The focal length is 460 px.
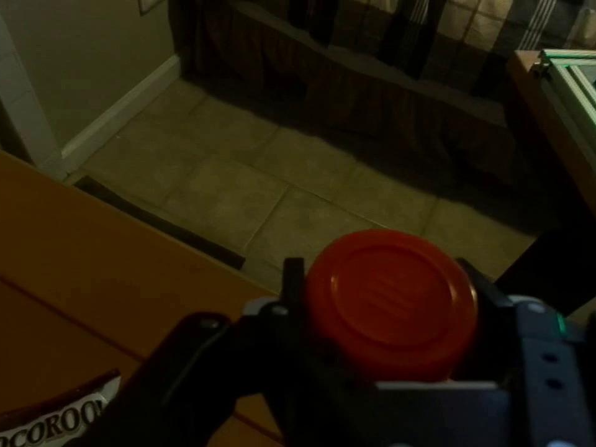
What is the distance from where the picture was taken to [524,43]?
123.7 cm

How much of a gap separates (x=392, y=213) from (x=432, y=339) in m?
1.435

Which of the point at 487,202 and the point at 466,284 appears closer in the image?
the point at 466,284

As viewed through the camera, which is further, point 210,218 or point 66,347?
point 210,218

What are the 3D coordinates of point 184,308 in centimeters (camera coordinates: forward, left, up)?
(29.9, 7.5, -5.6)

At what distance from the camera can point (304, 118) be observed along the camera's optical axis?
175.1 cm

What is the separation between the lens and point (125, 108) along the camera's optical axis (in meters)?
1.563

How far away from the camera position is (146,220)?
138.9 centimetres

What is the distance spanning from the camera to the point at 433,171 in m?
1.658

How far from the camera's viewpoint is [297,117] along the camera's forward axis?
175.1cm

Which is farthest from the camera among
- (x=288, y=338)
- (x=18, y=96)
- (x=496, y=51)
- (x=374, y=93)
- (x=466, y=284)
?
(x=374, y=93)

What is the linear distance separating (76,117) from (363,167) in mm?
947

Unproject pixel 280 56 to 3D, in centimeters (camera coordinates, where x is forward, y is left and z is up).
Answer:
(166.6, 6.3, 60.9)

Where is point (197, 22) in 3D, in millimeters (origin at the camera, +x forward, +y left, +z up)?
(1664, 366, 734)

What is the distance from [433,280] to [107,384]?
18.8cm

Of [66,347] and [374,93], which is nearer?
[66,347]

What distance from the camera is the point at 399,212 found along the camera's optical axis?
1.535 meters

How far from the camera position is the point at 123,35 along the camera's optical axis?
4.613ft

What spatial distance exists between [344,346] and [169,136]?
5.245 ft

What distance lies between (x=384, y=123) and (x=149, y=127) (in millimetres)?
841

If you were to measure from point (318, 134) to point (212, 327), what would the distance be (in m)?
1.635

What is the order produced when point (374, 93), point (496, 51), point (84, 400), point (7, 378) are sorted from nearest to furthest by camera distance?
point (84, 400) → point (7, 378) → point (496, 51) → point (374, 93)

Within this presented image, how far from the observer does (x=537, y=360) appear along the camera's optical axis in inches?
3.75
